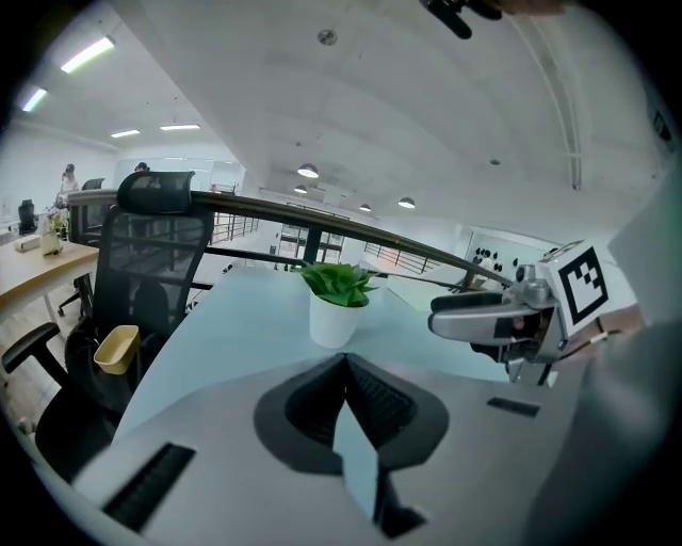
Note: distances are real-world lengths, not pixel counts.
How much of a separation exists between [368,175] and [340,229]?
19.276ft

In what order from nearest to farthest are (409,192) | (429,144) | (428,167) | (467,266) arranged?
(467,266)
(429,144)
(428,167)
(409,192)

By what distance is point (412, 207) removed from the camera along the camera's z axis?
14.233ft

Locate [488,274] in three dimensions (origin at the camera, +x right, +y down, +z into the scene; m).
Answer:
(1.537, 0.001, 1.317)

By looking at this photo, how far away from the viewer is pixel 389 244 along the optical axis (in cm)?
81.4

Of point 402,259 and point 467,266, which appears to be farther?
point 402,259

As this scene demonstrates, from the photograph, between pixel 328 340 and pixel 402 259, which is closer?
pixel 328 340

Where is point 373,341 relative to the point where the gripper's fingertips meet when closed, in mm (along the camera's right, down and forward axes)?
(68, 99, 233)

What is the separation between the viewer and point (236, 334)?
0.823ft

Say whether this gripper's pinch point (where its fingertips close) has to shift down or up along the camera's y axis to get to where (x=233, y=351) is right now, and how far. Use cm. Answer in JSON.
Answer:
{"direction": "down", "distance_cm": 7.0}

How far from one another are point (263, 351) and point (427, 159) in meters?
5.104

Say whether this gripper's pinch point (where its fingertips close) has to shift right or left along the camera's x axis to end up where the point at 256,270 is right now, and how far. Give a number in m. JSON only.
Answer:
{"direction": "left", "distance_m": 0.319}

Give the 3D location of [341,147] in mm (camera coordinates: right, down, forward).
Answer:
(46, -3676, 3953)

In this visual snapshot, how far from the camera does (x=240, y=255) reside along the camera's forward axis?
0.616 m

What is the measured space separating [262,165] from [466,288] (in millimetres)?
6486

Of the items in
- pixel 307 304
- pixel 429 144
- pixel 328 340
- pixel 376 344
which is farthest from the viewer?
pixel 429 144

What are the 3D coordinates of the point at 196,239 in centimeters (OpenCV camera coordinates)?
(-45.6, -11.2, 40.6)

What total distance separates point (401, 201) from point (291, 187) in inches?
183.74

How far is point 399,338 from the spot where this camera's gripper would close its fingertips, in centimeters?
31.9

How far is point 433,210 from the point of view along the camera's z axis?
468.4 cm

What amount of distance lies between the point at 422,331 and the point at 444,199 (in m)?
5.513

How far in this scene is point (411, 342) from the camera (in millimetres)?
367

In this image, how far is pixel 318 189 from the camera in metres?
6.269

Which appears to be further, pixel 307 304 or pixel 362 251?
pixel 362 251

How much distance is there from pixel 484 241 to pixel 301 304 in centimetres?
664.4

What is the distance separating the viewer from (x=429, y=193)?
4898mm

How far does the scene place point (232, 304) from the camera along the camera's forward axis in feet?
1.078
